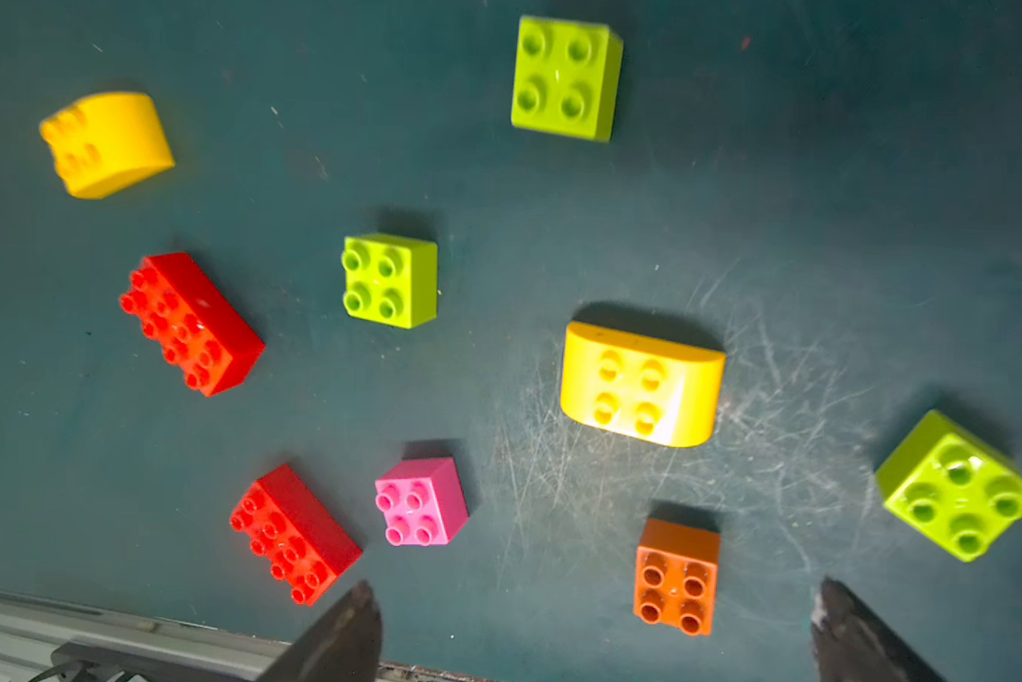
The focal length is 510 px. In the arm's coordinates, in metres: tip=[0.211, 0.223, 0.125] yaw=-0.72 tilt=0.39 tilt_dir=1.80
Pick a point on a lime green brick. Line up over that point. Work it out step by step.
Lime green brick: pixel (952, 485)
Going straight down, the gripper lands at: (670, 413)
Error right in the picture ≈ 0.088 m
Error up in the picture ≈ -0.011 m
Picture right, in the arm's axes = (cos(yaw), sin(yaw)) = (cos(-0.72), sin(-0.72)) = (0.752, -0.659)
Picture up, in the arm's axes = (-sin(yaw), cos(yaw)) = (0.659, 0.752)
Move = error right · picture right + error up · picture up = 0.088 · (0.752, -0.659) + (-0.011) · (0.659, 0.752) = (0.059, -0.066) m
Target = tip + move = (0.211, 0.223) + (0.059, -0.066) = (0.270, 0.157) m
Length of the move = √(0.059² + (-0.066)²) = 0.089 m
Lined up already (within 0.02 m)? 0.089 ≥ 0.02, so no
